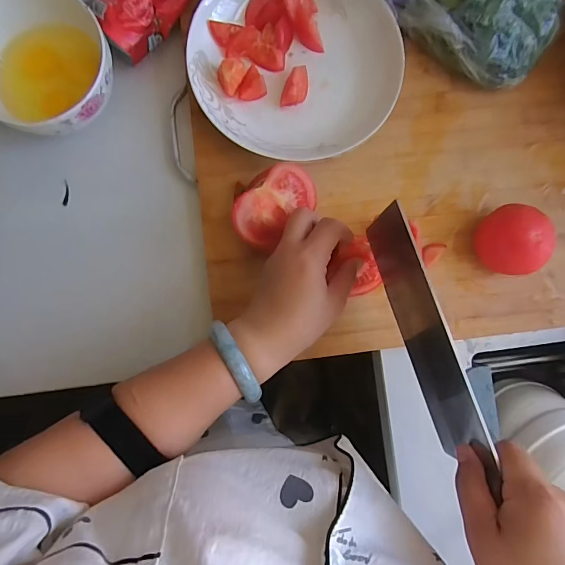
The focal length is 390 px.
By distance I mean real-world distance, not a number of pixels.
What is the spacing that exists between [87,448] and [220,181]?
258 millimetres

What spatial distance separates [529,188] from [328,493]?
36.2cm

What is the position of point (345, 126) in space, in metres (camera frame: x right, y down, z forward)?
(0.062, -0.155, 0.383)

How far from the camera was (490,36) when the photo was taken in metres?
0.364

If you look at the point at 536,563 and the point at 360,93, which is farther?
the point at 360,93

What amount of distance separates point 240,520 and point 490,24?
1.497 feet

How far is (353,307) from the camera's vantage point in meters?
0.398

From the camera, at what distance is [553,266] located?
0.405 metres

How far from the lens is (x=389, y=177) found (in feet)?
1.310

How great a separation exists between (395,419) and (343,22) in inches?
16.14

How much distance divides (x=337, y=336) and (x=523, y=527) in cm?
20.7

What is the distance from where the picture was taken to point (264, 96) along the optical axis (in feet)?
1.288

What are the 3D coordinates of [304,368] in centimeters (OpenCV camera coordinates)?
(6.6, 26.0, 119.5)

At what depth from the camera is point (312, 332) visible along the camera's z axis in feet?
1.023

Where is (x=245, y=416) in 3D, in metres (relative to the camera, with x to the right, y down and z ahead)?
(-0.045, 0.166, 0.495)

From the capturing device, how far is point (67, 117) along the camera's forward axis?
1.164 feet

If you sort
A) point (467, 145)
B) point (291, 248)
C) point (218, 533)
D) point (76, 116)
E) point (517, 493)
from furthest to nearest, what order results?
point (467, 145), point (76, 116), point (291, 248), point (517, 493), point (218, 533)

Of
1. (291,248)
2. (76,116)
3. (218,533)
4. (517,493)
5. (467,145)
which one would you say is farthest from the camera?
(467,145)

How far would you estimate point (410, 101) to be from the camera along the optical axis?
40.7 cm

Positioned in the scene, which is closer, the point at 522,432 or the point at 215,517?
the point at 215,517

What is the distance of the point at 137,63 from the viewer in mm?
402

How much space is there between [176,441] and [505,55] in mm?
452

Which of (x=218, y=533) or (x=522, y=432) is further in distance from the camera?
(x=522, y=432)
